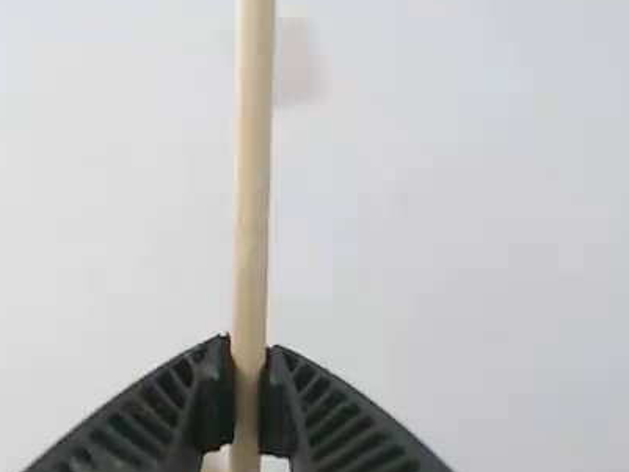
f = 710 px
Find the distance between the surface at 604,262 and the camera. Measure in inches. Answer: Approximately 19.1 inches.
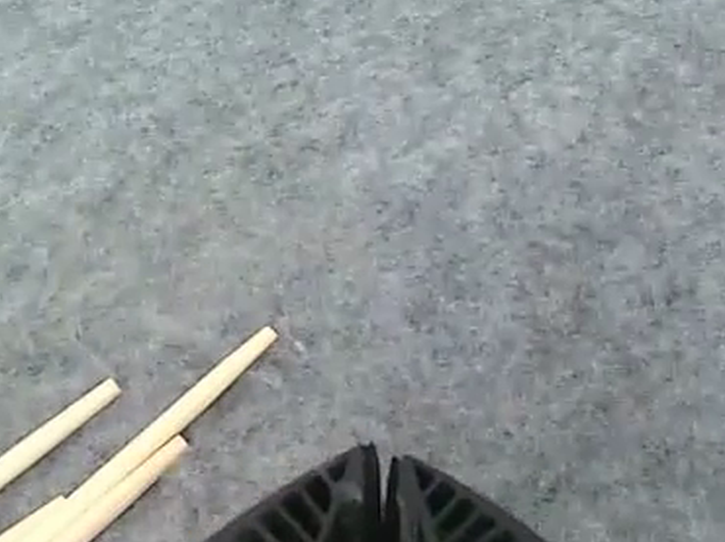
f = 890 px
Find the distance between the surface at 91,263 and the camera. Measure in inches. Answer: Approximately 8.9 inches.
